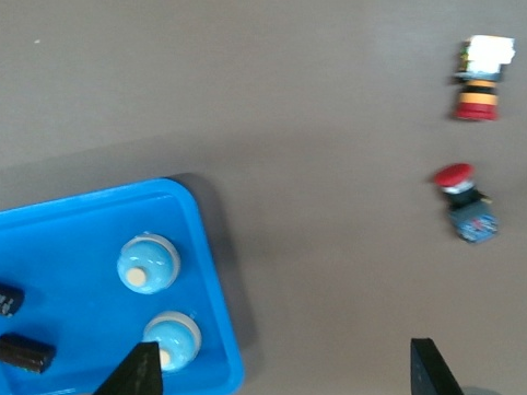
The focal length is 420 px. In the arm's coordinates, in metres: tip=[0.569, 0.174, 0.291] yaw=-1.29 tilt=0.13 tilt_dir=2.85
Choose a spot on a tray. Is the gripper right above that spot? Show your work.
Tray: pixel (55, 251)
Where the gripper would land: (319, 188)
Offset right in the image ≈ -0.302 m
Offset up in the image ≈ -0.071 m
Image right, in the arm's axes = (cos(yaw), sin(yaw)) = (cos(-1.29), sin(-1.29)) = (0.277, -0.961)
Image up, in the arm's axes = (-sin(yaw), cos(yaw)) = (0.961, 0.277)
Move = offset right * image right + offset up * image up = -0.302 * (0.277, -0.961) + (-0.071) * (0.961, 0.277) = (-0.152, 0.271) m
New position = tip + move = (0.569, 0.174) + (-0.152, 0.271) = (0.417, 0.445) m
Distance to move = sqrt((-0.152)^2 + 0.271^2) = 0.311 m
Lined up (within 0.02 m)? 0.311 >= 0.02, so no
